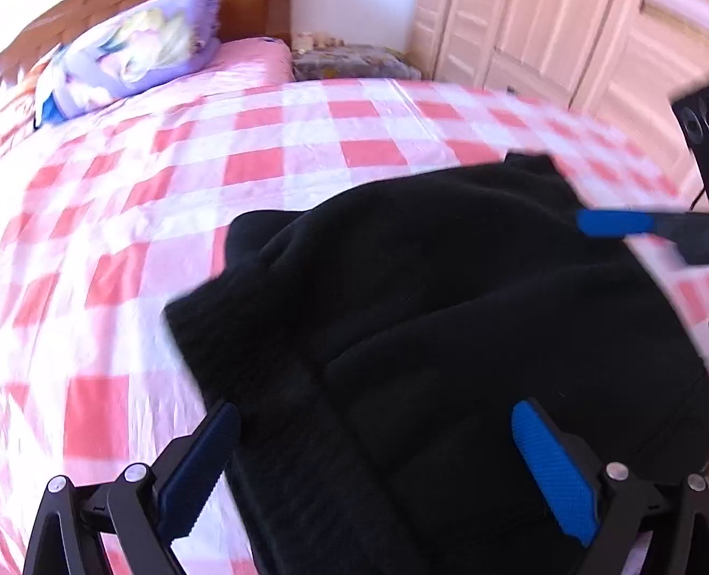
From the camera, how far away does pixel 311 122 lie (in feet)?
1.145

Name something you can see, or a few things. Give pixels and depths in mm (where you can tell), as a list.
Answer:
- black pants (432,344): 126 mm
- purple printed pillow (137,59)
- pink-and-white checked bedspread (174,183): 278 mm

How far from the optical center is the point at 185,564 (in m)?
0.110

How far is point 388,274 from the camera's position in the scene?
5.66 inches

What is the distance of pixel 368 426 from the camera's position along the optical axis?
0.111 meters

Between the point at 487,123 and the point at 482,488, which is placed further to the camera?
the point at 487,123

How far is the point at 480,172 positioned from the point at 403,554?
22.6cm

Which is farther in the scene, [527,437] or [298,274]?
[298,274]

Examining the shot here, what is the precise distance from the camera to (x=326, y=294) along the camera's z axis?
13.6 centimetres

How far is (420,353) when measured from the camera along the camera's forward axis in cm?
12.4

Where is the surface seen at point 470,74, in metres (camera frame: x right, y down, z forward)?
(0.418, -0.813, 1.012)

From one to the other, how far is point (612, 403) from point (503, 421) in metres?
0.066

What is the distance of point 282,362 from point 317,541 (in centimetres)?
6.7

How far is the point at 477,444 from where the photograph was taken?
10.7cm

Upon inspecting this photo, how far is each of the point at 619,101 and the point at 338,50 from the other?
4.241ft

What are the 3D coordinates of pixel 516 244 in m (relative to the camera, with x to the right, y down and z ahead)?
(0.089, -0.025, 0.168)

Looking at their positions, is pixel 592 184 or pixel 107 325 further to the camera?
pixel 592 184

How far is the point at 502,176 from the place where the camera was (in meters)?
0.215
